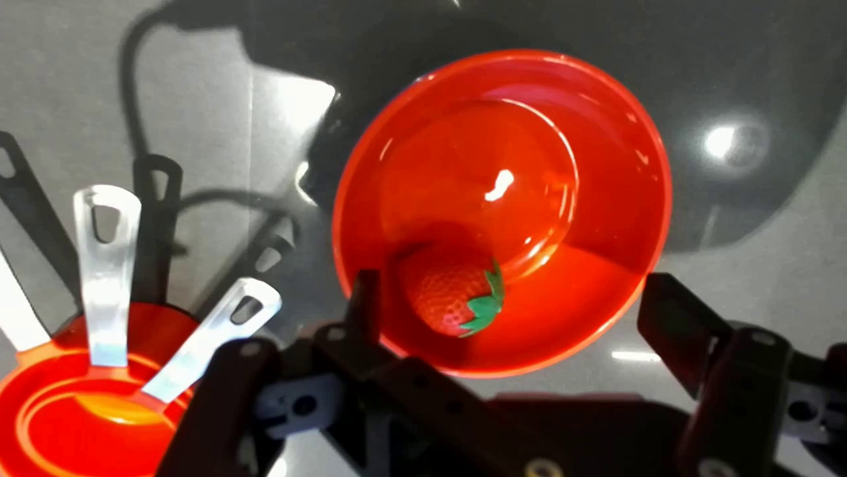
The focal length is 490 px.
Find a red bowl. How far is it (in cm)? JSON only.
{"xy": [510, 158], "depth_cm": 23.4}
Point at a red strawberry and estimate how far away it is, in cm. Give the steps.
Location: (451, 287)
Edges: (411, 307), (499, 268)
Span in the image = sqrt((499 - 411)^2 + (307 - 268)^2) = 96 px
Real span: about 4.1 cm
Distance = focal length * real span / span in the image = 490 * 4.1 / 96 = 20.9 cm
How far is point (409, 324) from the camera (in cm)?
22.3
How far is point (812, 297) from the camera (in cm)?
29.2
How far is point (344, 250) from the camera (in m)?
0.192
